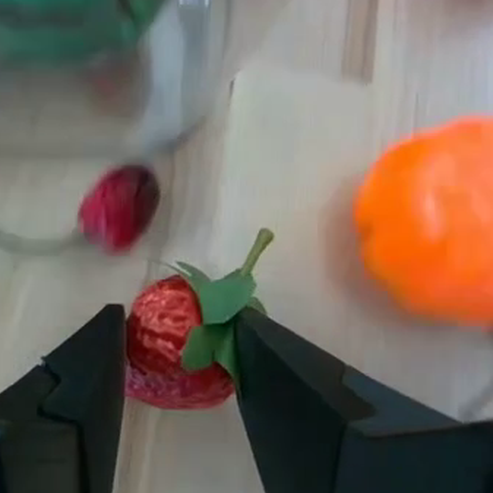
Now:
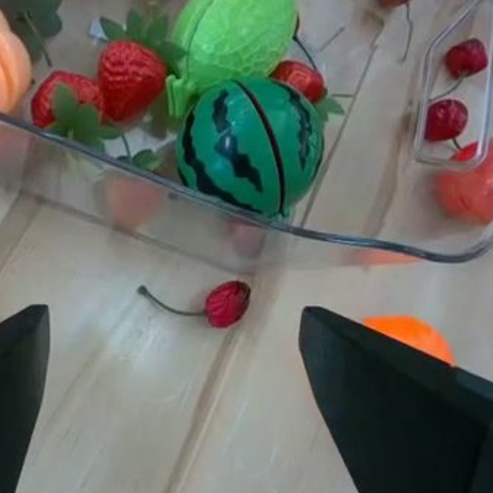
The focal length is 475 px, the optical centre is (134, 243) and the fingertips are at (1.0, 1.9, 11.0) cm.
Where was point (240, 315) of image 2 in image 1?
[145, 220]
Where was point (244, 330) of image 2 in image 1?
[177, 244]
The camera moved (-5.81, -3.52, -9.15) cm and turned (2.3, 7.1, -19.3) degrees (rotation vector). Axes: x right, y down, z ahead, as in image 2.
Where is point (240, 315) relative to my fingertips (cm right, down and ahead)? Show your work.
Match in image 1: (145, 220)
Lens distortion: small
Without the rotation = (145, 220) rotated by (-2.3, -7.1, 19.3) degrees = (91, 234)
Shift in x = 91 − 240 = -149 px
Pixels from centre = 91 − 134 = -43 px
Depth = (focal length × move right − pixels from centre × move ahead) / shift = (475 × (-5.81) − (-43) × (-9.15)) / (-149) = (-2759.75 − 393.45) / (-149) = -3153.2 / (-149) = 21.2 cm
Right of the camera = (x − centre x) × depth / focal length = (240 − 134) × 21.2 / 475 = 4.7 cm
Down from the camera = (y − centre y) × depth / focal length = (315 − 243) × 21.2 / 475 = 3.2 cm
From the fingertips = (right, down, depth) − fingertips = (4.7, 3.2, 21.2) − (1.0, 1.9, 11.0) = (3.7, 1.3, 10.2) cm
Between the fingers? no
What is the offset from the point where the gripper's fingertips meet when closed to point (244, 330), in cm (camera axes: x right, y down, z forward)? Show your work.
Match in image 1: (177, 244)
Lens distortion: small
Without the rotation = (177, 244) rotated by (-2.3, -7.1, 19.3) degrees = (113, 267)
Shift in x = 113 − 244 = -131 px
Pixels from centre = 113 − 134 = -21 px
Depth = (focal length × move right − pixels from centre × move ahead) / shift = (475 × (-5.81) − (-21) × (-9.15)) / (-131) = (-2759.75 − 192.15) / (-131) = -2951.9 / (-131) = 22.5 cm
Right of the camera = (x − centre x) × depth / focal length = (244 − 134) × 22.5 / 475 = 5.2 cm
Down from the camera = (y − centre y) × depth / focal length = (330 − 243) × 22.5 / 475 = 4.1 cm
From the fingertips = (right, down, depth) − fingertips = (5.2, 4.1, 22.5) − (1.0, 1.9, 11.0) = (4.2, 2.2, 11.5) cm
Between the fingers? no
